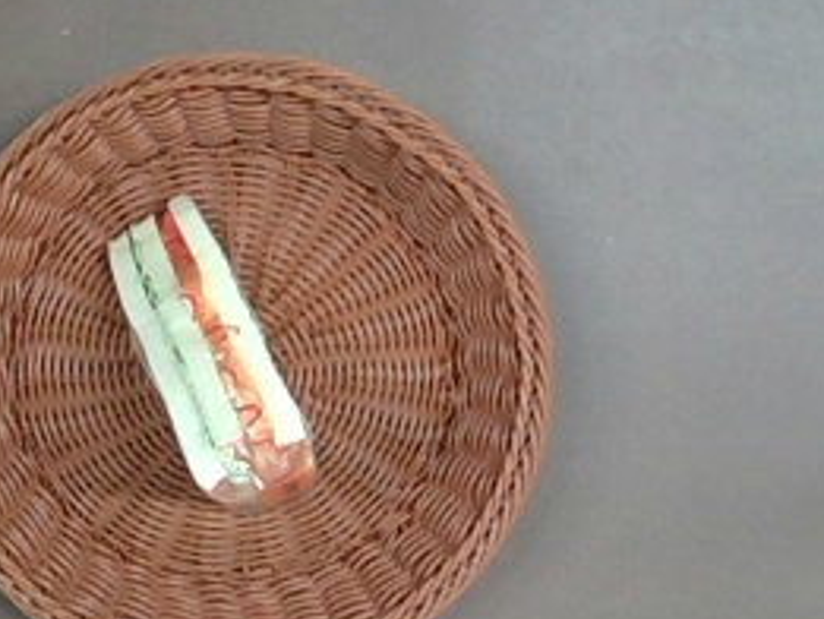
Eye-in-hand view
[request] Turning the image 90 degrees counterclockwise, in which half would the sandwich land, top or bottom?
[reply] bottom
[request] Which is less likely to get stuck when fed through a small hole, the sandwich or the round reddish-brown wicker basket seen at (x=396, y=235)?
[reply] the sandwich
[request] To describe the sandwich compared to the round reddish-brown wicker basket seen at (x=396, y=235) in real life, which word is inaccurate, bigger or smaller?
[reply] bigger
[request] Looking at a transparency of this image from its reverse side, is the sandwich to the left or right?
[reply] right
